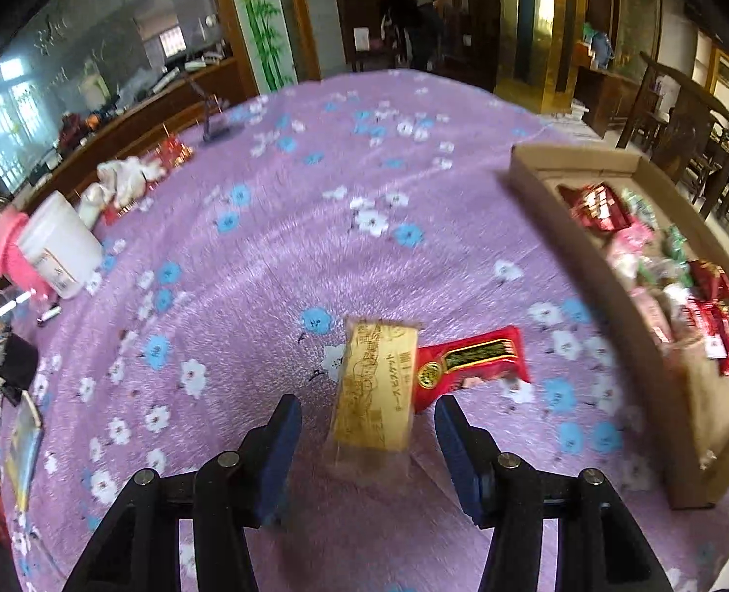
estimated 3D distance, the spot at pixel (332, 390) to the spot at pixel (277, 297): 2.8 in
the spot at pixel (446, 368) depth estimate: 5.4 in
less depth (the spot at pixel (551, 439) vs the spot at pixel (496, 171)): the spot at pixel (551, 439)
estimated depth of the spot at pixel (332, 390): 5.9 in
deeper object, the spot at pixel (199, 385) vs the spot at pixel (551, 235): the spot at pixel (551, 235)
